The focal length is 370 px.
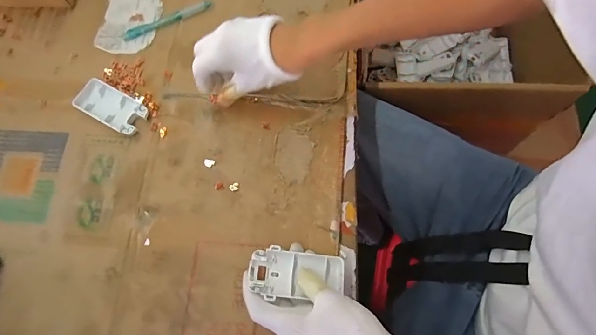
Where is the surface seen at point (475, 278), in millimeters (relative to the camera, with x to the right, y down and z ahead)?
(225, 140, 468)

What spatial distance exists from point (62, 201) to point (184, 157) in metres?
0.152

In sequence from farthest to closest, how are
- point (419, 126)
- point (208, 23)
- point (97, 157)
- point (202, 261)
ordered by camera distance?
point (419, 126)
point (208, 23)
point (97, 157)
point (202, 261)

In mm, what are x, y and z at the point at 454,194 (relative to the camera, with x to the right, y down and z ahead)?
(220, 38, 519)

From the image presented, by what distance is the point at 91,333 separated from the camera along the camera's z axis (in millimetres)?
389

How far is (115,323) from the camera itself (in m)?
0.392

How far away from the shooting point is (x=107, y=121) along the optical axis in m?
0.459

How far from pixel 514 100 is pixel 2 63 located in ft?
2.485

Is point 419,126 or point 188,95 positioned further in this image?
point 419,126

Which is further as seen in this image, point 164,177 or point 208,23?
point 208,23

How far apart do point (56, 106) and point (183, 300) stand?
0.301m

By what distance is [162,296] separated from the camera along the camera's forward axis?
40.0cm

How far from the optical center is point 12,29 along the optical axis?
52.5cm

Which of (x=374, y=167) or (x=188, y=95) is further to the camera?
(x=374, y=167)

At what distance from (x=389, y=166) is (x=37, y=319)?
0.474m

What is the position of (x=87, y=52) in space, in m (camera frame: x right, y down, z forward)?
(-0.286, -0.156, 0.503)

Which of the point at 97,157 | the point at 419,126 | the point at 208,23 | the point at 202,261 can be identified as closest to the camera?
the point at 202,261

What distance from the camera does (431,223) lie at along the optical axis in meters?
0.531

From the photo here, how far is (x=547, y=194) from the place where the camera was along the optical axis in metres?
0.366

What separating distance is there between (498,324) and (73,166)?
54.4 centimetres

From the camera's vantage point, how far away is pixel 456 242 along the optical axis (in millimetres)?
508

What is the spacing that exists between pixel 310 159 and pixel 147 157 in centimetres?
19.8

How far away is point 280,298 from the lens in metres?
0.362
